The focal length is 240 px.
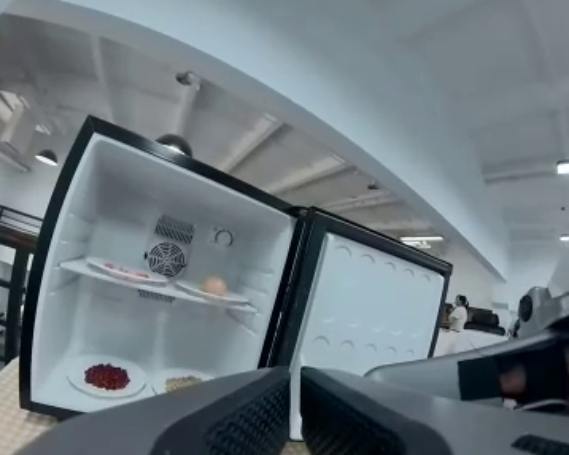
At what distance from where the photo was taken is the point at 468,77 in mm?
2152

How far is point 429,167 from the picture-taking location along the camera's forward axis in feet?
7.66

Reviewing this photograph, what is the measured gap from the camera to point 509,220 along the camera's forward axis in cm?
362.4

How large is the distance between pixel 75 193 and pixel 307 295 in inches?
16.19

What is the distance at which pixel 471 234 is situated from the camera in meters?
2.90

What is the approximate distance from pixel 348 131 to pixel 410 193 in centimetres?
96.5

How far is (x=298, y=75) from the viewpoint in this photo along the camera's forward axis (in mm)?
1528

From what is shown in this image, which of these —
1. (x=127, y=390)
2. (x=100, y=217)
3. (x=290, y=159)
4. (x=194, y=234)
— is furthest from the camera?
(x=290, y=159)

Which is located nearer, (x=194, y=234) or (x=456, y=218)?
(x=194, y=234)

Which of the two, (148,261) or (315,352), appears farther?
(148,261)

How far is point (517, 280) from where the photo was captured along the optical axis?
3900mm

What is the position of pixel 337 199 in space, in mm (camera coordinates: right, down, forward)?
(1162, -618, 5170)

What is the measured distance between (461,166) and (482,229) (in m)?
1.19

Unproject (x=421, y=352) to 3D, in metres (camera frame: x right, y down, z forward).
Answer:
(0.329, 0.296, 0.479)

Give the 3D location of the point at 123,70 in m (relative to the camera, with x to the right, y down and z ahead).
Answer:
(-2.309, -2.280, 2.799)

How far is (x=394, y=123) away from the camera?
2054 millimetres

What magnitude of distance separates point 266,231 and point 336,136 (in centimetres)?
141.8

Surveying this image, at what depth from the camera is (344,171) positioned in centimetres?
418.7

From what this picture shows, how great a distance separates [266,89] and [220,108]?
261.5 cm

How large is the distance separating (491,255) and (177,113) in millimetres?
5935

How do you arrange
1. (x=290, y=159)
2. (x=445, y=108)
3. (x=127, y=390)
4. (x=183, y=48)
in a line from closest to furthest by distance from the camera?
(x=127, y=390)
(x=183, y=48)
(x=445, y=108)
(x=290, y=159)

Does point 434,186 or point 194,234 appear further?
point 434,186

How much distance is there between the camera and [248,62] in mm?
1345
